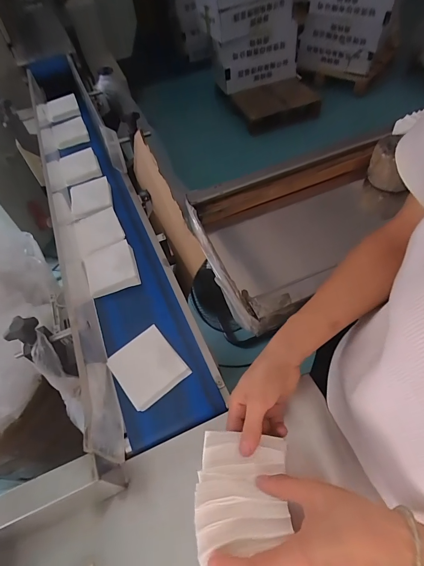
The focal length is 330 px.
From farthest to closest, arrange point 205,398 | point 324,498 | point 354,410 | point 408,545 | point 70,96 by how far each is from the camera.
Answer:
point 70,96
point 205,398
point 354,410
point 324,498
point 408,545

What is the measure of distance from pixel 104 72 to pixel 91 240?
65.1 centimetres

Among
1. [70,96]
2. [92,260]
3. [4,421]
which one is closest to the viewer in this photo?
[92,260]

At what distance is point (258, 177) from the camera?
648mm

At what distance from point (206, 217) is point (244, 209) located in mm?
82

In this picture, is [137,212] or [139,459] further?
[137,212]

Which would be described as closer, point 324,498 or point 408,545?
point 408,545

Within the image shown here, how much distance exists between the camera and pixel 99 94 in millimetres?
1066

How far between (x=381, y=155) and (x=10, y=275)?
3.031ft

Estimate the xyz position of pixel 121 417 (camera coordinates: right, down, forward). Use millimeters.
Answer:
(-134, 199, 488)

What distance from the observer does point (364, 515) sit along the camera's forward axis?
0.912 ft

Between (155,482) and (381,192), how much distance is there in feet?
2.19

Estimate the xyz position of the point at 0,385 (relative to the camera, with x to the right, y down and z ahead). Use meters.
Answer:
(-0.463, 0.224, 0.722)

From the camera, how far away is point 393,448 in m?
0.29

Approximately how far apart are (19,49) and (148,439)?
159.5cm

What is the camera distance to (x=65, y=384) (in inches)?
22.95

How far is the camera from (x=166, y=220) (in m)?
0.73

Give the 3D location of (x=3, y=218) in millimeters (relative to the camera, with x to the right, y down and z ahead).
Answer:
(-1017, -311, 1609)

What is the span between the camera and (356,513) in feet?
0.92

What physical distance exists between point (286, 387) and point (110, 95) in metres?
1.05

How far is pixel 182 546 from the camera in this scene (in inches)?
15.54

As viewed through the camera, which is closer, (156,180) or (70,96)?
(156,180)

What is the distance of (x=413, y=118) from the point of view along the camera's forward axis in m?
0.65
